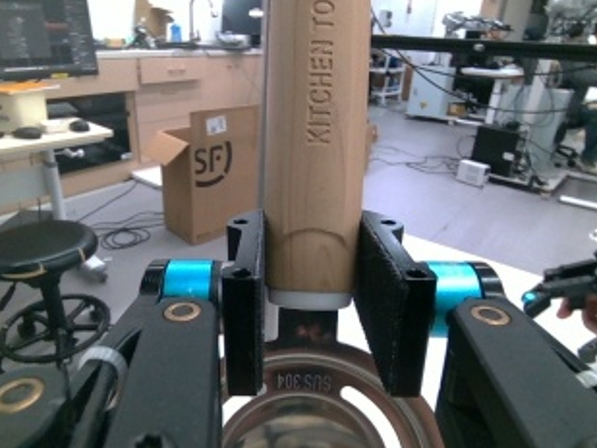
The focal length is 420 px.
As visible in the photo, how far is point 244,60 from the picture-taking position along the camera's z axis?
3430 millimetres

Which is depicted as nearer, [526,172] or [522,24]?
[526,172]

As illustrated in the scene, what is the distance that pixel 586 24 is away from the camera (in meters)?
3.23

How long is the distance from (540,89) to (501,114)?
0.30 m

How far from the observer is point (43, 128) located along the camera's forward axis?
56.51 inches

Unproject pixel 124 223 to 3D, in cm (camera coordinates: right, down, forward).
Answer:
(-96.3, -0.5, 225.7)

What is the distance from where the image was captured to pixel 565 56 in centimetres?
108.1

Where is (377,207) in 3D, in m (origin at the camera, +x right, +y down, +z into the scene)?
(0.501, -0.105, 2.730)

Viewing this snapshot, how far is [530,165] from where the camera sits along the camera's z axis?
3.27 meters

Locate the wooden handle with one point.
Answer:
(315, 140)

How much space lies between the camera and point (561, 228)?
2.65 m

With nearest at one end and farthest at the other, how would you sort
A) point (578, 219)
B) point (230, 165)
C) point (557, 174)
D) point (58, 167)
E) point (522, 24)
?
point (230, 165) < point (58, 167) < point (578, 219) < point (557, 174) < point (522, 24)

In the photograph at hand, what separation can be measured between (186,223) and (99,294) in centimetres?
56.0

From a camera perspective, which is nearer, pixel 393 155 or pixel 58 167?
pixel 58 167

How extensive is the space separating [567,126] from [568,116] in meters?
0.07

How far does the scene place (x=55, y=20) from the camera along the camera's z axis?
1602 millimetres

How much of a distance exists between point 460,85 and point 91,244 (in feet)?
15.04

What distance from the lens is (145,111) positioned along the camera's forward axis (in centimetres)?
284.6
